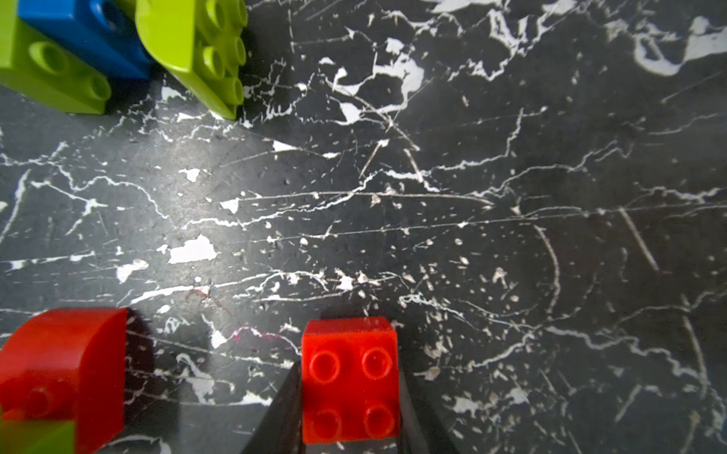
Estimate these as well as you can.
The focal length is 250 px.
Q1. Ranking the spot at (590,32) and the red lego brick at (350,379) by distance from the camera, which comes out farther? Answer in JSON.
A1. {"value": "spot at (590,32)"}

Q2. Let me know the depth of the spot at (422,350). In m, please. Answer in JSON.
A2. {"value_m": 0.107}

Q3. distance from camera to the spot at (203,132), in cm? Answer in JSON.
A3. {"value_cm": 11.2}

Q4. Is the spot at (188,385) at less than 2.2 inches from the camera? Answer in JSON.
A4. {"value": false}

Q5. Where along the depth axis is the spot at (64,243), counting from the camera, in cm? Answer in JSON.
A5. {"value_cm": 11.1}

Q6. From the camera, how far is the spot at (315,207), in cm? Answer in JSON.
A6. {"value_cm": 11.0}

